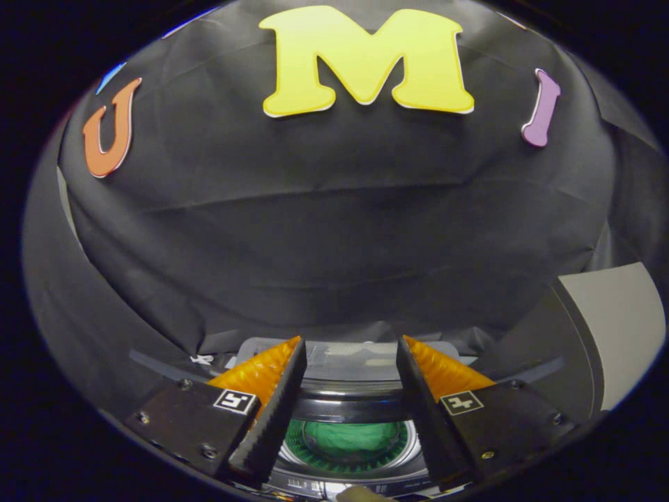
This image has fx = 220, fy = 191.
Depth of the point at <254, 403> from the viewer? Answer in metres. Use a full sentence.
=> From the viewpoint of this photo, the point at <254, 403> is 0.066 metres away.
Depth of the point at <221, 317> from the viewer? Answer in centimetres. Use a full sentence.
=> From the viewpoint of this photo, the point at <221, 317> is 75.1 centimetres away.
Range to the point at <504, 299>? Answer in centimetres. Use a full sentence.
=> The z-distance from the camera to the point at <504, 299> is 66.4 centimetres.
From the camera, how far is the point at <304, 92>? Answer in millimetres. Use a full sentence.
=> Relative to the camera, the point at <304, 92> sits at a depth of 275 millimetres.
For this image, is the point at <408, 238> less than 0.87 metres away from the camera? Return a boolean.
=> True
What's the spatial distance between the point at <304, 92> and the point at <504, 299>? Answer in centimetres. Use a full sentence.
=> The point at <304, 92> and the point at <504, 299> sit about 96.0 centimetres from each other.
